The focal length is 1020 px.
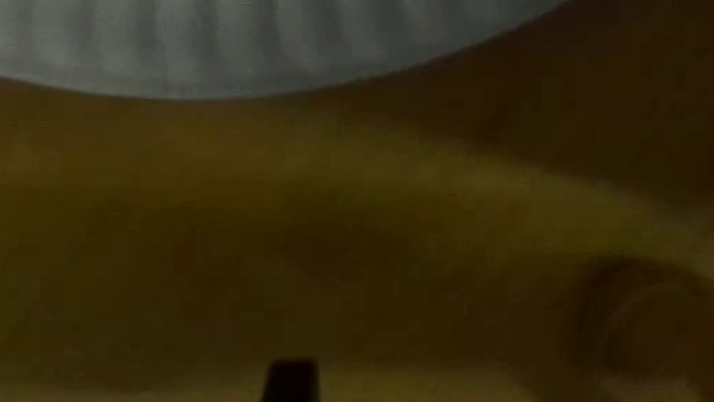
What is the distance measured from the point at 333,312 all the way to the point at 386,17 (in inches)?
2.19

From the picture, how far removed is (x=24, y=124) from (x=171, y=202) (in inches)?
1.06

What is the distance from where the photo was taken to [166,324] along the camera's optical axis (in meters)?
0.19

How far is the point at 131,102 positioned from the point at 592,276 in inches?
3.38

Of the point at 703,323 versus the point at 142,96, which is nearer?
the point at 142,96

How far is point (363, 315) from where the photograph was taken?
185mm

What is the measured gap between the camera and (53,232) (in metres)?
0.18

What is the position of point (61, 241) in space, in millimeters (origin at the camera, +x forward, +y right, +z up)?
(182, -51, -7)

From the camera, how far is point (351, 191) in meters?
0.18

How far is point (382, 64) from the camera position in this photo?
0.525 feet

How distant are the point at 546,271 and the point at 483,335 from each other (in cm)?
1.7

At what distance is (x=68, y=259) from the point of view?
183mm

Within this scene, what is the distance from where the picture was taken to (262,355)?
0.19 meters

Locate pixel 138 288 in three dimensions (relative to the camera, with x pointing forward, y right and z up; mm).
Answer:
(184, -39, -16)

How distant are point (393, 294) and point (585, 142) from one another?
0.142 ft

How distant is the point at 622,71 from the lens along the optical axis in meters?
0.17

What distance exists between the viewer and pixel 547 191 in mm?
179

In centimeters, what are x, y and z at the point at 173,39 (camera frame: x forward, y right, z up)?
(16.0, -2.8, 2.4)

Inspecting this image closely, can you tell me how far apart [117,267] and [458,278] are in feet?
0.20

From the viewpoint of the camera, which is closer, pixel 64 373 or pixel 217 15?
pixel 217 15
